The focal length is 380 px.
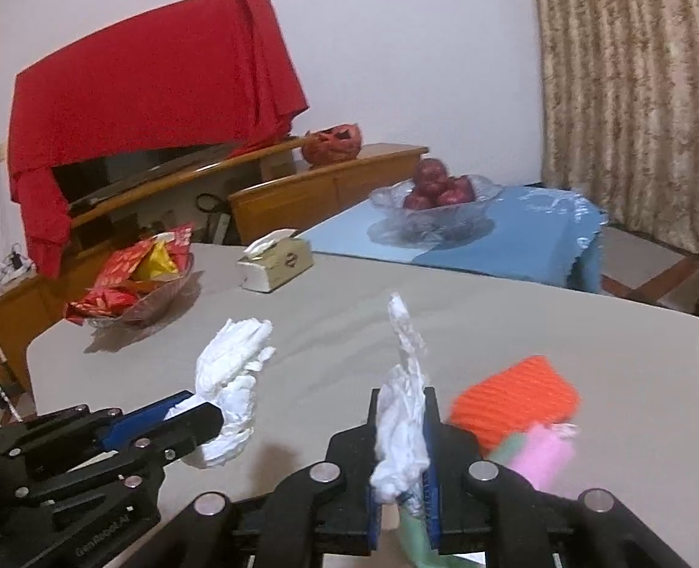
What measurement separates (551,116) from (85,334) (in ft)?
8.763

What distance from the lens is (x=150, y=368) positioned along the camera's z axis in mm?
496

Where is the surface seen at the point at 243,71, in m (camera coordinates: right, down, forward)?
(-0.411, -0.772, 1.178)

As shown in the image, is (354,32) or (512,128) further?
(512,128)

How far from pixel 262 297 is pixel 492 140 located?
1.966 metres

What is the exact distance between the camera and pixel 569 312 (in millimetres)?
420

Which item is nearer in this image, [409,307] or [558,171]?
[409,307]

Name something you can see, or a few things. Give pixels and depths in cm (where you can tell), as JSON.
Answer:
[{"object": "orange foam net", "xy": [515, 400]}, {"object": "crumpled white wrapper", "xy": [405, 370]}, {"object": "pale green scrap", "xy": [441, 562], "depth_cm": 18.8}]

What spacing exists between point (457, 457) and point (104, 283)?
76.4 centimetres

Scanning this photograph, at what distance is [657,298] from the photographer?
115.2 centimetres

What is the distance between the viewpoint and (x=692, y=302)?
1059 millimetres

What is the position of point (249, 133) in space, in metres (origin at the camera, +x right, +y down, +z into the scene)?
(-0.367, -0.533, 1.235)

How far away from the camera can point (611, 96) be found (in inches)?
62.22

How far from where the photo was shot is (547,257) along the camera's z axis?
1.890ft

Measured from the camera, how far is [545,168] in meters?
2.270

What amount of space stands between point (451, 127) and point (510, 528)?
85.09 inches

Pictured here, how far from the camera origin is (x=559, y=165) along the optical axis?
2.151 meters

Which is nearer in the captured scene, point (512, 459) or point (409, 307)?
point (512, 459)
